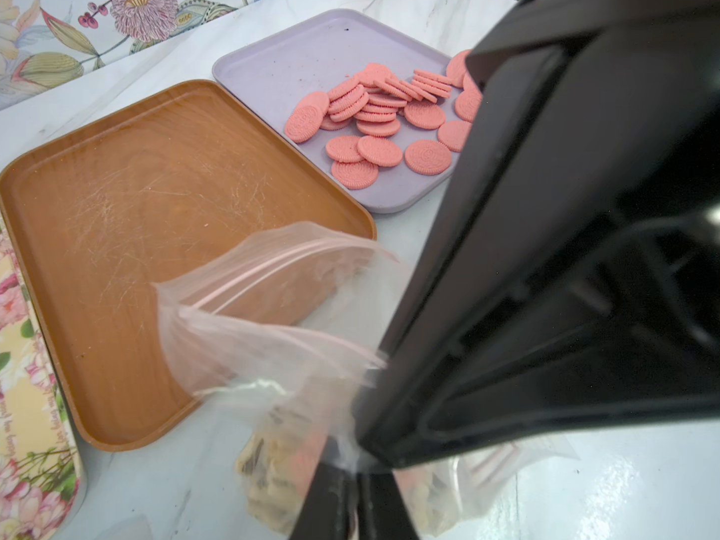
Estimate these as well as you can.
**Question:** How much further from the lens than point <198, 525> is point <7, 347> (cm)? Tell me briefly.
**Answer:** Point <7, 347> is farther by 4.6 cm.

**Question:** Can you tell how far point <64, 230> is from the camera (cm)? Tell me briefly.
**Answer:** It's about 27.4 cm away.

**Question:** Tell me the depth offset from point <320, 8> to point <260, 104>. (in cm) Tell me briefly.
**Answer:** Approximately -13.0 cm.

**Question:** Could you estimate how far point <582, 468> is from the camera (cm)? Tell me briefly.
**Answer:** 18.9 cm or so.

